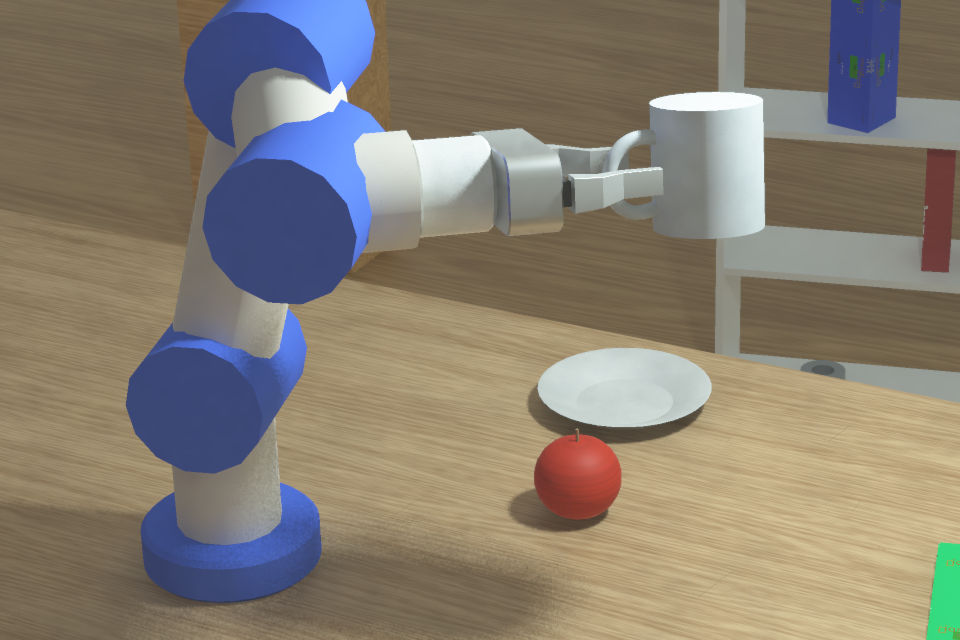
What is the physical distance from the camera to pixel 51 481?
2.024 meters

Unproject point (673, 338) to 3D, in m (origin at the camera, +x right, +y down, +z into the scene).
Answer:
(0.284, 0.027, 3.725)

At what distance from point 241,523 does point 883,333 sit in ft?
6.634

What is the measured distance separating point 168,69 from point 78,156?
17.64 inches

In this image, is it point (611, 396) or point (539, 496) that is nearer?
point (539, 496)

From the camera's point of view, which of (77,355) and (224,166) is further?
(77,355)

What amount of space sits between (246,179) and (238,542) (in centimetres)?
36.8

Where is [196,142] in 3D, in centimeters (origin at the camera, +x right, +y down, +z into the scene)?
(-44.7, -28.0, 399.8)

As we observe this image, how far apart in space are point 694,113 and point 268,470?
16.93 inches

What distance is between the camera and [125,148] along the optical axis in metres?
4.471

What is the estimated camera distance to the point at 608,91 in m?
4.658

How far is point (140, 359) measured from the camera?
7.274ft

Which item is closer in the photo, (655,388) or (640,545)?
(640,545)

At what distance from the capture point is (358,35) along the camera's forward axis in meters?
1.724

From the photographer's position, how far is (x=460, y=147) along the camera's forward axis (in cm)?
164.9

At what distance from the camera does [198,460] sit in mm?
1811

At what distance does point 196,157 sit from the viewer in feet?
13.158

